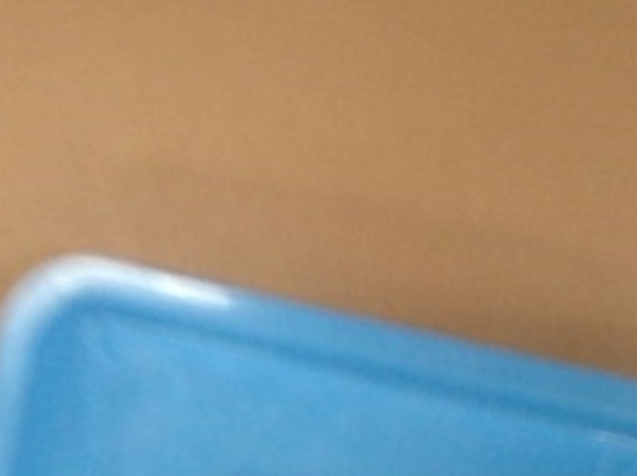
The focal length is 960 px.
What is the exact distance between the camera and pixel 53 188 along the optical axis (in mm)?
374

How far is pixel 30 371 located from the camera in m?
0.350

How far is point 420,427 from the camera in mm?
371

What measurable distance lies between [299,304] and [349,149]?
2.74 inches

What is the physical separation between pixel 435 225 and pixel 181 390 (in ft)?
0.386

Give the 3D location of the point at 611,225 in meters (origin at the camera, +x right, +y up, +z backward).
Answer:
(0.110, 0.004, -0.374)

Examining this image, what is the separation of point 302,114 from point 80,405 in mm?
143

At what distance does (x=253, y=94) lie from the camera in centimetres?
37.5

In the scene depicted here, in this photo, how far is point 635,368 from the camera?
0.373 m

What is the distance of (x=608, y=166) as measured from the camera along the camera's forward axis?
0.375 m

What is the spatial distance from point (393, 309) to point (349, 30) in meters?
0.108

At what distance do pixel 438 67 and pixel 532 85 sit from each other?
1.41 inches

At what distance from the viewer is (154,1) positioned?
14.79 inches

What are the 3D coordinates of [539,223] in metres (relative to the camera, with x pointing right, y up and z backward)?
(0.084, 0.005, -0.374)

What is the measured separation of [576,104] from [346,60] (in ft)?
0.289

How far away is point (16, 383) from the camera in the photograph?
34.6 centimetres

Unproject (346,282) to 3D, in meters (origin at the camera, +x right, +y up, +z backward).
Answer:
(0.011, -0.018, -0.373)

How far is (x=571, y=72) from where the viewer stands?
37.5 centimetres
